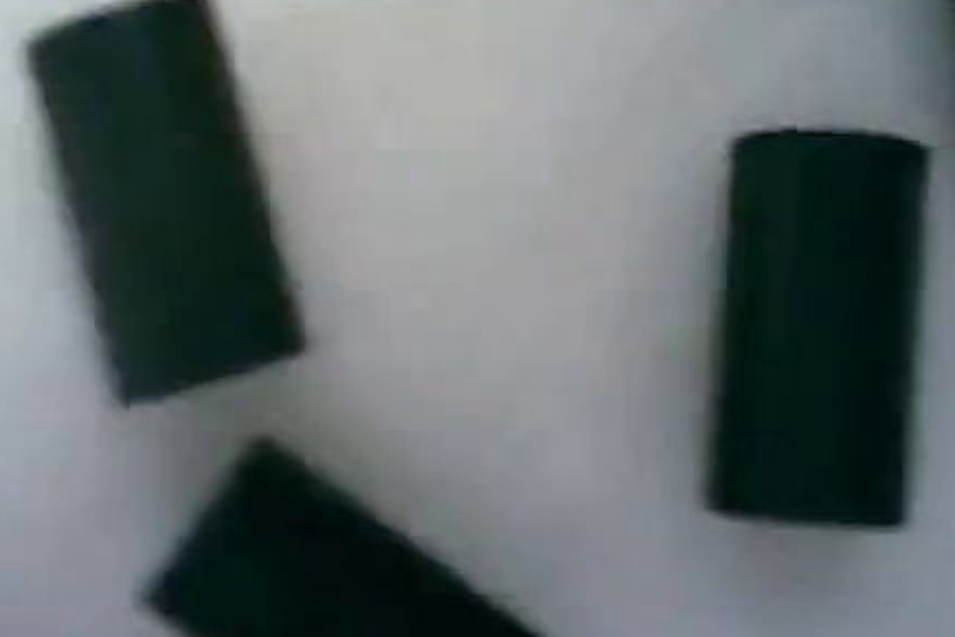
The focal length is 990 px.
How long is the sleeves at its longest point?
0.076 m

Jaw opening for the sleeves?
0.039 m

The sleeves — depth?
0.196 m

